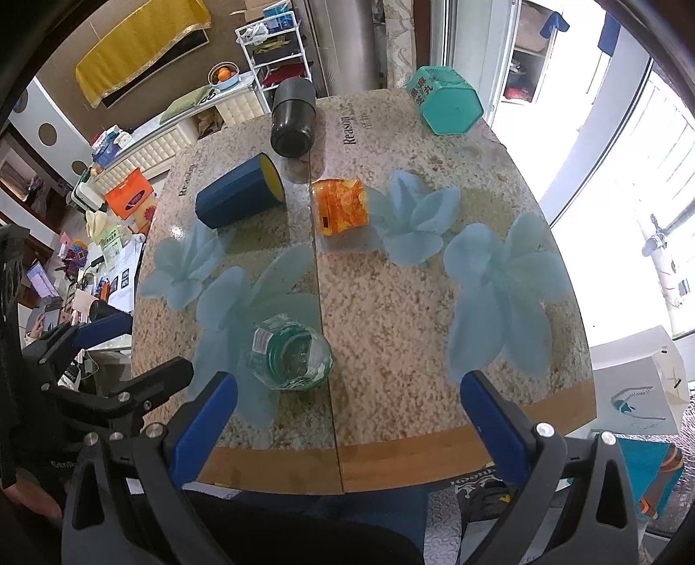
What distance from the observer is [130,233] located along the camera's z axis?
0.71 meters

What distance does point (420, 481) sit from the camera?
0.22 metres

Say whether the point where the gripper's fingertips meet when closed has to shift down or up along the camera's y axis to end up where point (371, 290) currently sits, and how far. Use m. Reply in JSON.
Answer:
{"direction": "up", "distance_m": 0.043}

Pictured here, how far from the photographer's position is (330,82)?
4.088ft

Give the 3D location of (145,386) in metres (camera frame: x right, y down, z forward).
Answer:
(-0.101, 0.044, 0.097)

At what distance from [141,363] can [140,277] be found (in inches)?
5.89

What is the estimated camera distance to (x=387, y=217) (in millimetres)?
319

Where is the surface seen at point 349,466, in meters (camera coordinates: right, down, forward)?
(-0.001, 0.175, 0.234)

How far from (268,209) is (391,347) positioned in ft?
0.81

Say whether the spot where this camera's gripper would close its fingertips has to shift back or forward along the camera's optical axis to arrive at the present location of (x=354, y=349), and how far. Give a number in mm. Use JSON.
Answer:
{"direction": "forward", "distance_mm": 144}

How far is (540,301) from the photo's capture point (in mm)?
260

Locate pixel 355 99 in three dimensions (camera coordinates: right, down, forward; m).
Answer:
(0.010, -0.383, 0.417)

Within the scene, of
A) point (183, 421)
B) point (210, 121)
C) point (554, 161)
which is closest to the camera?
point (183, 421)

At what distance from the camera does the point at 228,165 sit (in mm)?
399

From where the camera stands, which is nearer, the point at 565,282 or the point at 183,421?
the point at 183,421

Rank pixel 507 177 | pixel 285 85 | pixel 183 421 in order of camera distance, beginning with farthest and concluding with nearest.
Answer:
pixel 285 85
pixel 507 177
pixel 183 421

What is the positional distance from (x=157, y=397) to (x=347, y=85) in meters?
1.74

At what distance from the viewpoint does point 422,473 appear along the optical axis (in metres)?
0.22

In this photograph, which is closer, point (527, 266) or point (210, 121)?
point (527, 266)

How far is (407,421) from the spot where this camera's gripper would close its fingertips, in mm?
154

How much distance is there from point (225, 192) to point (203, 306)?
15.1cm

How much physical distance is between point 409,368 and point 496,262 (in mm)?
162

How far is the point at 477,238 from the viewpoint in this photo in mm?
295

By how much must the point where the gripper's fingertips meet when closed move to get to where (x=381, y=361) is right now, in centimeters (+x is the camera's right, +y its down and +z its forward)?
(3.0, 3.0, 13.6)

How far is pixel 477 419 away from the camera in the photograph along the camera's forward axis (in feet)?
0.29

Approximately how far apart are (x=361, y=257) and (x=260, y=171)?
0.528 feet

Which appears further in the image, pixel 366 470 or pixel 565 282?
pixel 565 282
